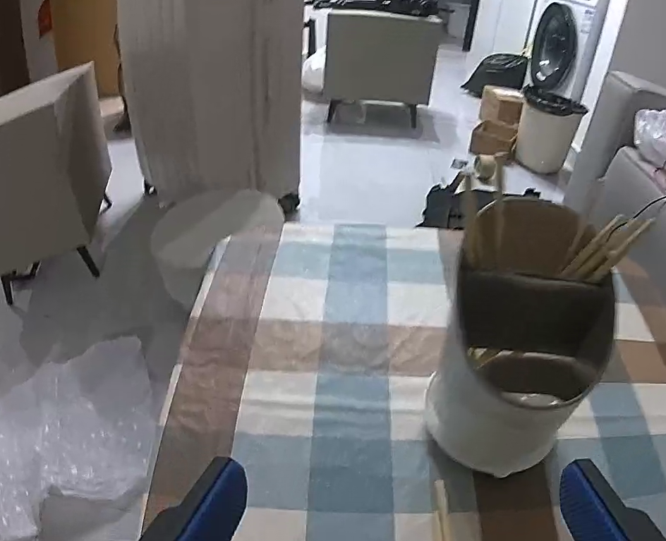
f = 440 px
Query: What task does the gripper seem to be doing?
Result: Putting chopsticks into a holder
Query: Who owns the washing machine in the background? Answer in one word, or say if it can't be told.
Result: Unknown
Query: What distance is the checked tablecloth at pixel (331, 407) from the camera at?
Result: 0.347 m
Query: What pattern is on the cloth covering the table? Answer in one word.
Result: Checked
